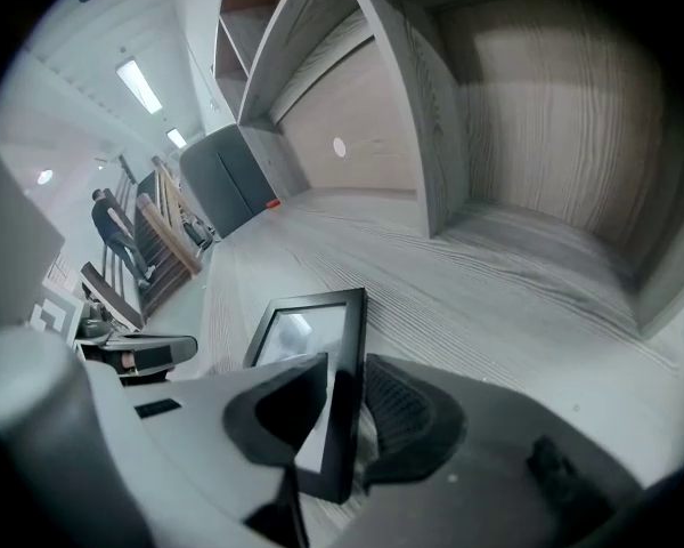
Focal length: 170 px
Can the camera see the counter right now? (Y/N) Y.
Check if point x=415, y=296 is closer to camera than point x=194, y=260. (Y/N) Y.
